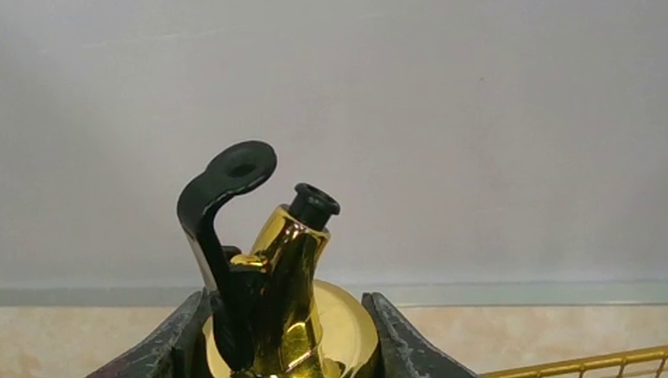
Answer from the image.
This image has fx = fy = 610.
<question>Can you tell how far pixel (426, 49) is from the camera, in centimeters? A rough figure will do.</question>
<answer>Around 38 centimeters.</answer>
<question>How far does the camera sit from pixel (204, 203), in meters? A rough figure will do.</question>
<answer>Around 0.09 meters.</answer>
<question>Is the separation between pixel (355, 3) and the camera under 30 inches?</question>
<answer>Yep.</answer>
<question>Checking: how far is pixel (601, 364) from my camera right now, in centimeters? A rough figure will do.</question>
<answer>Around 36 centimeters.</answer>
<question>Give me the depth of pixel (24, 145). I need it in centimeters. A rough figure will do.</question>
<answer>Around 46 centimeters.</answer>
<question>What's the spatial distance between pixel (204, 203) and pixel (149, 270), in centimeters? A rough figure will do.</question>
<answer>Around 49 centimeters.</answer>
